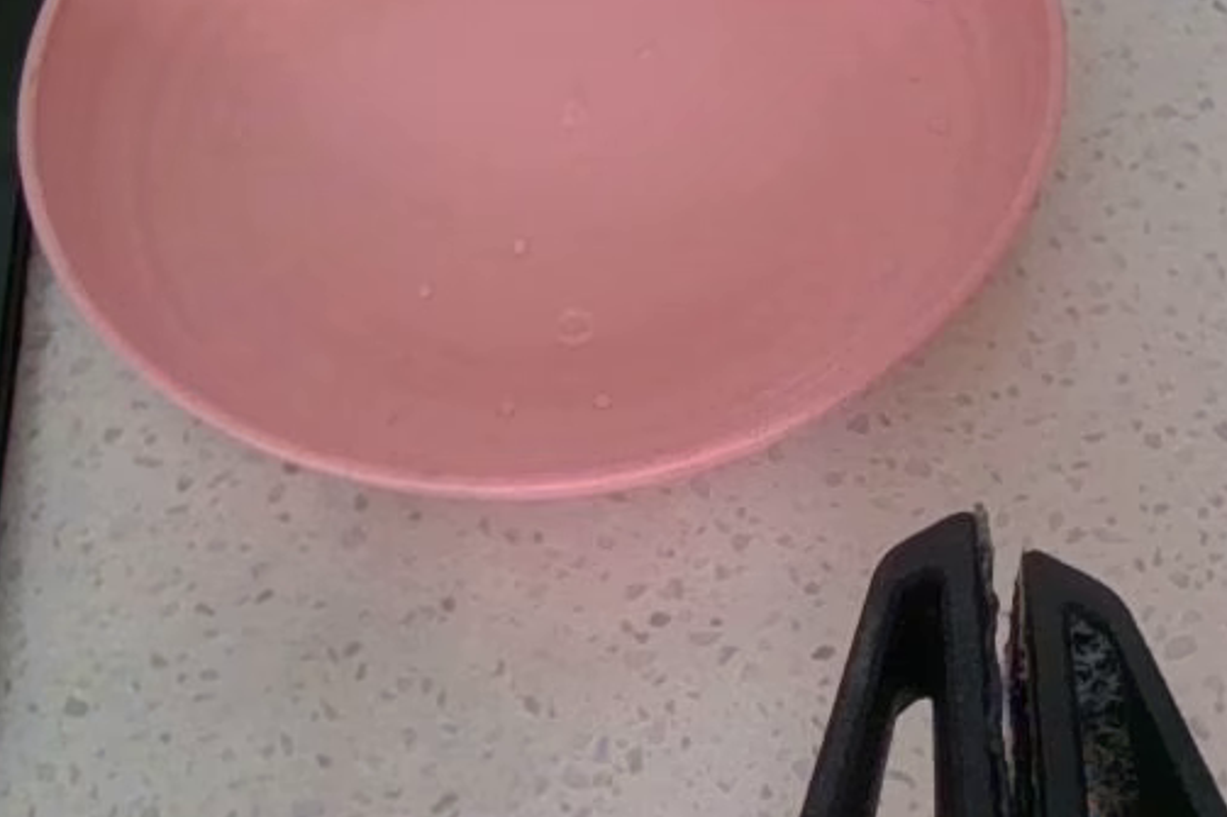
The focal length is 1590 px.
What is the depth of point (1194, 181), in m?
0.34
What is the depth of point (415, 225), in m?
0.33
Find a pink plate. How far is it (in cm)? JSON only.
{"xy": [550, 54], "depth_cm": 35.3}
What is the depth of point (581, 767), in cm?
27.6
